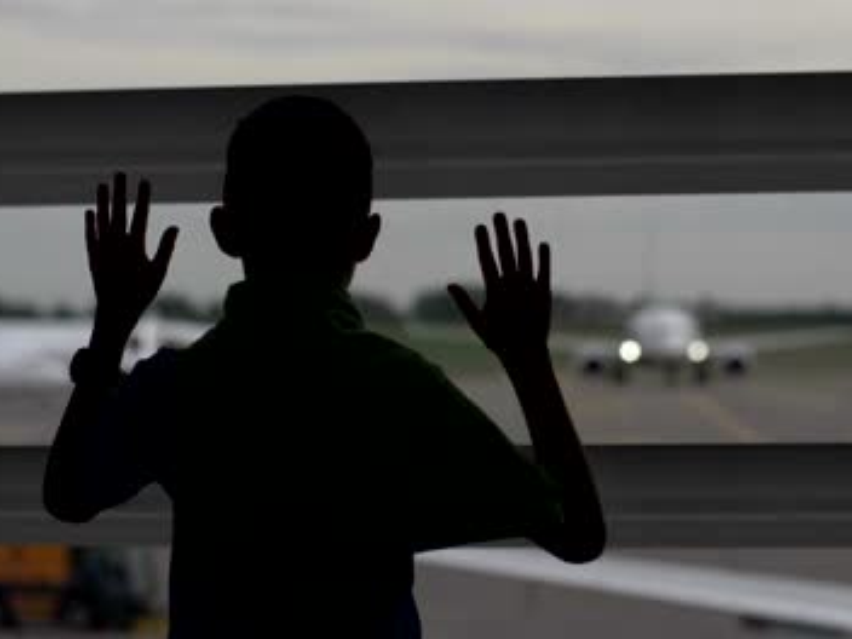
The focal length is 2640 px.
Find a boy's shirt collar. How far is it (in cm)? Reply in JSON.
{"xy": [291, 303], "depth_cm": 281.5}
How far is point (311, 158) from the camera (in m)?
2.830
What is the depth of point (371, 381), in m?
2.782
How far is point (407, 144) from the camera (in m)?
3.393
